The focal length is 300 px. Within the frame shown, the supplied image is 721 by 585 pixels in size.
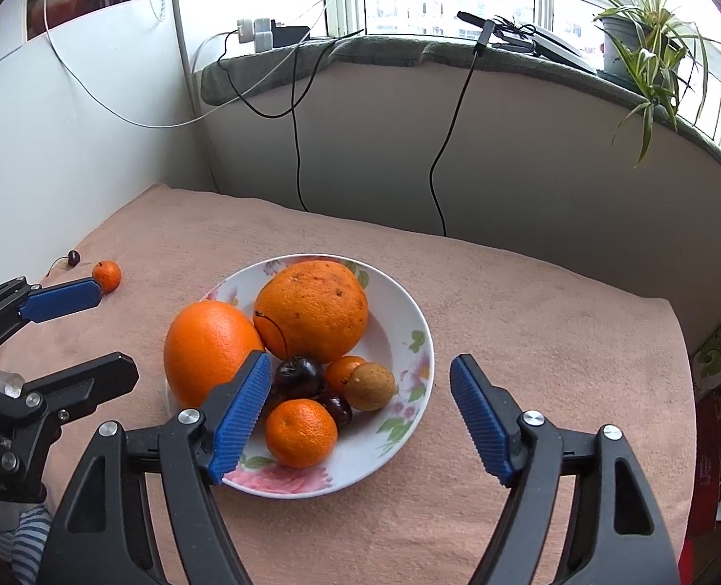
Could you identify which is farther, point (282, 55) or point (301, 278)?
point (282, 55)

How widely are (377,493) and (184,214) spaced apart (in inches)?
15.88

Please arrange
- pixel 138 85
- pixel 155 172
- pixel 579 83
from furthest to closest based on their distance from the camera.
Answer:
pixel 155 172 > pixel 138 85 > pixel 579 83

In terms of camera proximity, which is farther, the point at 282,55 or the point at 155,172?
the point at 155,172

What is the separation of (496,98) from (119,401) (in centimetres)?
49.0

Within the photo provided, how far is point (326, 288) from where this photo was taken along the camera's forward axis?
0.568ft

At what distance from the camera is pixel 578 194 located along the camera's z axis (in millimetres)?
302

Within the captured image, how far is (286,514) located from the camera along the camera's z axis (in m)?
0.134

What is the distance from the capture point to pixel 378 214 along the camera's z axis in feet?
1.500

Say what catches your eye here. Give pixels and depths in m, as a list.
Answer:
- white flowered plate [400,321]: 0.198 m
- dark cherry [299,375]: 0.152 m
- small brown fruit [371,386]: 0.153 m
- pink cloth [527,321]: 0.219 m

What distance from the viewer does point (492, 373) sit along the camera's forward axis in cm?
19.1

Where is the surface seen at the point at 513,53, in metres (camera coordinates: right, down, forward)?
(0.178, -0.272, 0.230)

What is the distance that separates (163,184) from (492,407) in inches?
23.53

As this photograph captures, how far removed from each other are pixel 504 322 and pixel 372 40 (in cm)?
36.2

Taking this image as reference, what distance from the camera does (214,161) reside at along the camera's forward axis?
0.544 m

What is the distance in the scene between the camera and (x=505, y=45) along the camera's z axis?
0.893ft

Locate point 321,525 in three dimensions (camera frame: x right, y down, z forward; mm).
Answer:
(-22, 131, 130)

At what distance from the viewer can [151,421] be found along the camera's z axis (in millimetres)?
170
